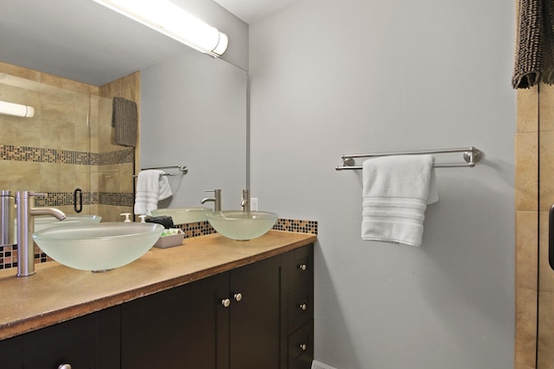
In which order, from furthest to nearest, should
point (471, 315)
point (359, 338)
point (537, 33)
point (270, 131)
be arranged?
1. point (270, 131)
2. point (359, 338)
3. point (471, 315)
4. point (537, 33)

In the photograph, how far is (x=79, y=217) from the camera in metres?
1.26

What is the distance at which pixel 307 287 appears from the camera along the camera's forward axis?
1.71 meters

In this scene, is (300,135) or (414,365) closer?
(414,365)

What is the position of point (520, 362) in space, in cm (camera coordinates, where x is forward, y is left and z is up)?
(122, -95, -70)

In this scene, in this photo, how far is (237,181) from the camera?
1.98 metres

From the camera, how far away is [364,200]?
143cm

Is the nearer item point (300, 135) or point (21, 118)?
point (21, 118)

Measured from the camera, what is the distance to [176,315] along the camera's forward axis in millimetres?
1011

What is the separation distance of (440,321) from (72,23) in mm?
2055

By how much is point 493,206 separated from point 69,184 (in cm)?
176

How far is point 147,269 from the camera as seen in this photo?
108 centimetres

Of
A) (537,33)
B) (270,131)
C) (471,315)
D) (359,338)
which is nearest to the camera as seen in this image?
(537,33)

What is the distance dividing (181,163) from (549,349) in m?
1.71

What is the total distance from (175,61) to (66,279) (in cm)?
120

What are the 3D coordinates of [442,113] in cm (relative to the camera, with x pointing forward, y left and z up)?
(139, -75, 32)

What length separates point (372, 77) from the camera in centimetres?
157

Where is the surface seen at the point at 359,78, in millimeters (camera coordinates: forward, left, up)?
(1606, -435, 561)

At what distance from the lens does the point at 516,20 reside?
1226 millimetres

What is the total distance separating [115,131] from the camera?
1376 millimetres

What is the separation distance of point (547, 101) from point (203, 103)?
1595 millimetres

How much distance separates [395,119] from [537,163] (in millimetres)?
578

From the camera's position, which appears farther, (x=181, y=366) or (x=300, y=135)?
(x=300, y=135)
